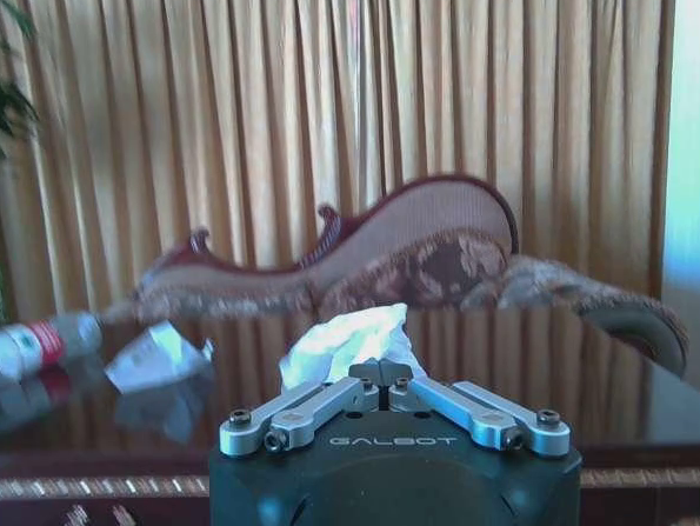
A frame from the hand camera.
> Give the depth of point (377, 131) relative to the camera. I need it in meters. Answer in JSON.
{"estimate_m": 2.45}
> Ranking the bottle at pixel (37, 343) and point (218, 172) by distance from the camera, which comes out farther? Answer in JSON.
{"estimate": "point (218, 172)"}
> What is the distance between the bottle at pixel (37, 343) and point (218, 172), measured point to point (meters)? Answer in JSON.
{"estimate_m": 2.04}
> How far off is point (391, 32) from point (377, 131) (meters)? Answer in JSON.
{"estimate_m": 0.51}
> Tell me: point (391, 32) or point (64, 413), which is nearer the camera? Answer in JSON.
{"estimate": "point (64, 413)"}
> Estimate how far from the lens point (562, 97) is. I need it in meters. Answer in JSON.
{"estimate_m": 2.43}
